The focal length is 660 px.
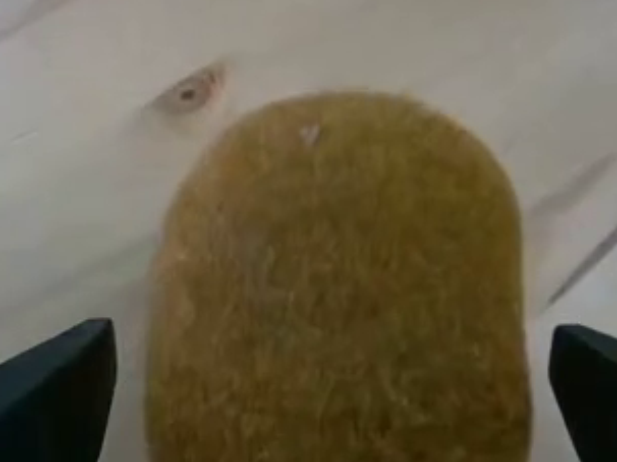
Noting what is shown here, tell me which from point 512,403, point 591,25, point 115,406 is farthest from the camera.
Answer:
point 591,25

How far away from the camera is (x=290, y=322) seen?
0.087 metres

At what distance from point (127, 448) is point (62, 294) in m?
0.032

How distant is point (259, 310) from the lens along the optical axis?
0.290 ft

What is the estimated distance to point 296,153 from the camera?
9.4cm

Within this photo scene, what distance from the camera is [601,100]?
0.157m

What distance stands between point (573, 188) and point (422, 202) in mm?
71

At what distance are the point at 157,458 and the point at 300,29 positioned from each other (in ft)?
0.336

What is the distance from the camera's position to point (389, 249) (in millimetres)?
89

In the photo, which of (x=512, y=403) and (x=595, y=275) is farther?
(x=595, y=275)

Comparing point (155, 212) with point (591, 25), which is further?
point (591, 25)

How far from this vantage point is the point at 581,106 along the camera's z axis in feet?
0.511

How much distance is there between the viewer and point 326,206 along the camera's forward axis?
91 millimetres

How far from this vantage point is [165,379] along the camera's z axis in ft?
0.297

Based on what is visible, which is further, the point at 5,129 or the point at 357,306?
the point at 5,129

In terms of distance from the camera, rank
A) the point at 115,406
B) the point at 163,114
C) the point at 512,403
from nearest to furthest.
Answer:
1. the point at 512,403
2. the point at 115,406
3. the point at 163,114

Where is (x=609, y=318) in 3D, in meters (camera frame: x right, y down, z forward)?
(0.062, 0.018, 0.140)

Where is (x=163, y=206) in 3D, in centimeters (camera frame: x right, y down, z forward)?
(-3.0, -0.5, 13.5)

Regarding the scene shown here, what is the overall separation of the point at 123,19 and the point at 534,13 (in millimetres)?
98

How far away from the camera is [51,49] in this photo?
0.144 m

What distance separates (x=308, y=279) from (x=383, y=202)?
15mm

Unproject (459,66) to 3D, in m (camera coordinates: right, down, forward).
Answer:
(0.035, -0.038, 0.155)

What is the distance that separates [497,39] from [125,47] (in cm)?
8.7
